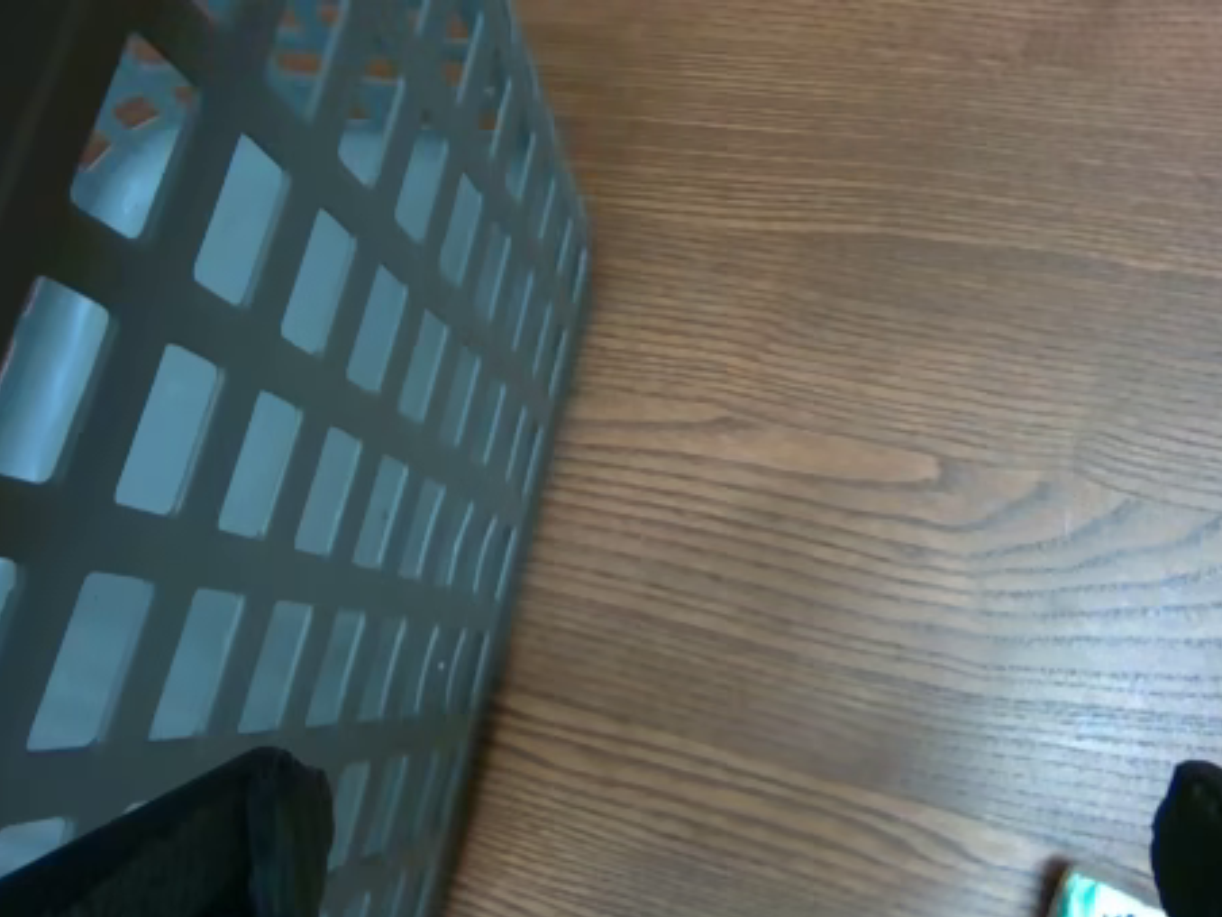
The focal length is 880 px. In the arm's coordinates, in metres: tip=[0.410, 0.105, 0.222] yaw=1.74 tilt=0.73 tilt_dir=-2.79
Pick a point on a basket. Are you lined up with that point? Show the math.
Basket: pixel (244, 417)
Spot straight below the gripper: (824, 745)
Error right in the picture ~ -0.097 m
Error up in the picture ~ 0.061 m
Picture right, in the arm's axes = (cos(yaw), sin(yaw)) = (cos(1.74), sin(1.74)) = (-0.168, 0.986)
Picture up, in the arm's axes = (-sin(yaw), cos(yaw)) = (-0.986, -0.168)
Move = error right * picture right + error up * picture up = -0.097 * (-0.168, 0.986) + 0.061 * (-0.986, -0.168) = (-0.044, -0.106) m
New position = tip + move = (0.410, 0.105) + (-0.044, -0.106) = (0.366, -0.001) m
Length of the move = sqrt((-0.044)**2 + (-0.106)**2) = 0.115 m
Lined up (within 0.02 m)? 0.115 >= 0.02, so no
